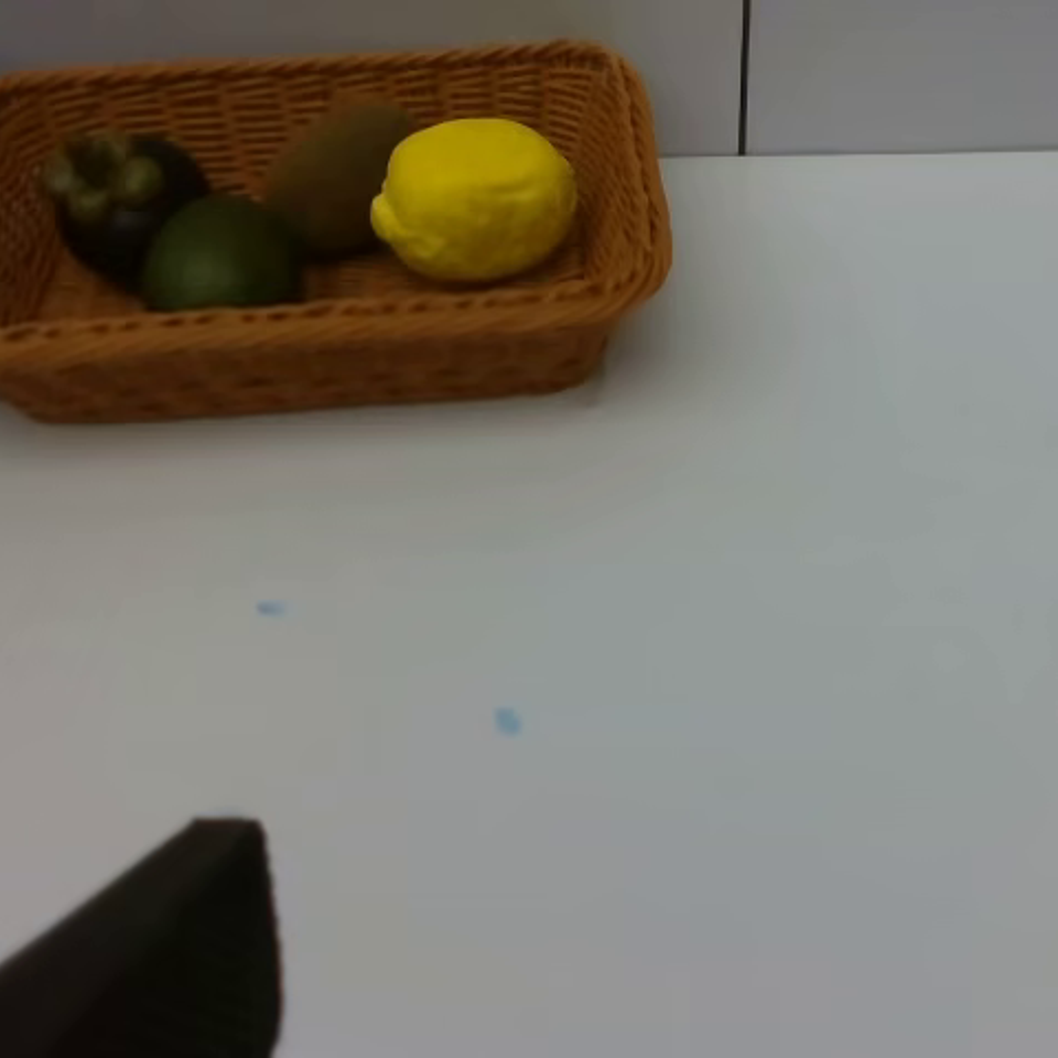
> I need the width of the lemon near (x=477, y=203). No need to be exact. Answer in a sentence.
The span of the lemon near (x=477, y=203) from edge to edge is 3in.
